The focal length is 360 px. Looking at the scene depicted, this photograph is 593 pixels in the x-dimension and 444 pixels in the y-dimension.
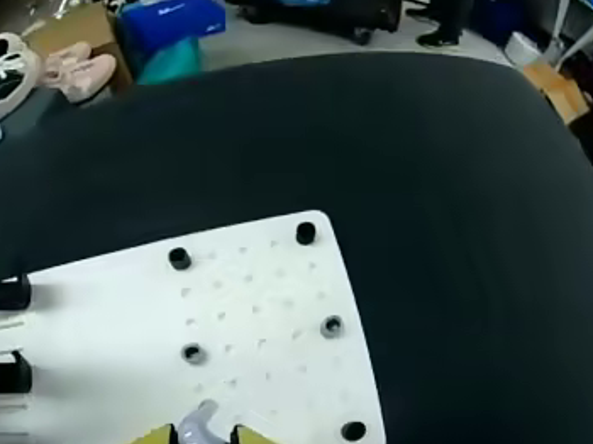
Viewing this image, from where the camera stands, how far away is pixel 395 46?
1761 millimetres

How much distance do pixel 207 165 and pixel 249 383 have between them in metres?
0.16

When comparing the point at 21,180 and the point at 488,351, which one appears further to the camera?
the point at 21,180

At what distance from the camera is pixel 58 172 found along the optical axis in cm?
26.2

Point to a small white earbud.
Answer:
(199, 432)

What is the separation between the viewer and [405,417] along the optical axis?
0.607 ft

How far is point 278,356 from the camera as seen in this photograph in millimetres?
192

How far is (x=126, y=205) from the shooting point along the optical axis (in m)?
0.24

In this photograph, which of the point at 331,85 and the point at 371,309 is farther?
the point at 331,85

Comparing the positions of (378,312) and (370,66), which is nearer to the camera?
(378,312)

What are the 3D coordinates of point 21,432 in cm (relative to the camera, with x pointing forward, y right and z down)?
(14.6, -17.0, 13.0)

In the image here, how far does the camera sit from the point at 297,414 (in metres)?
0.18

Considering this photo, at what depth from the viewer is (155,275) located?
21.0 centimetres

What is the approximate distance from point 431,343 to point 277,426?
11.0 cm

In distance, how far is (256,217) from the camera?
244mm

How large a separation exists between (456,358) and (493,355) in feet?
0.11

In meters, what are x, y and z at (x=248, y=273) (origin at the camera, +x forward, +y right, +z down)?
(0.216, -0.029, 0.032)

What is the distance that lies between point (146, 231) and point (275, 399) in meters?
0.14
